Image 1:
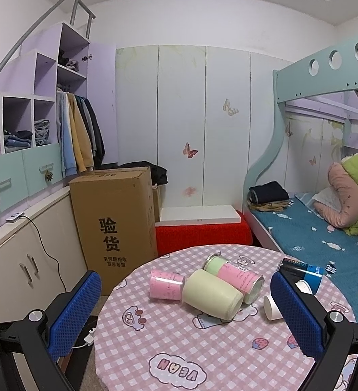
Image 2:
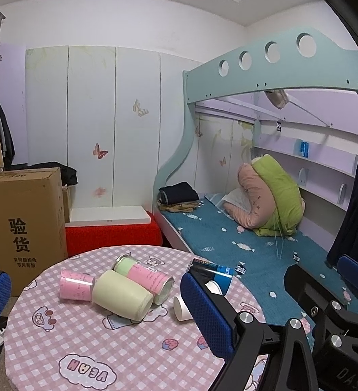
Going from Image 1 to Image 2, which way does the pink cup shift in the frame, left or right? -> left
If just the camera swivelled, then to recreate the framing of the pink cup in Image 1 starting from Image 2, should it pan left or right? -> left
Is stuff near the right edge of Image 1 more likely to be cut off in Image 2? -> no
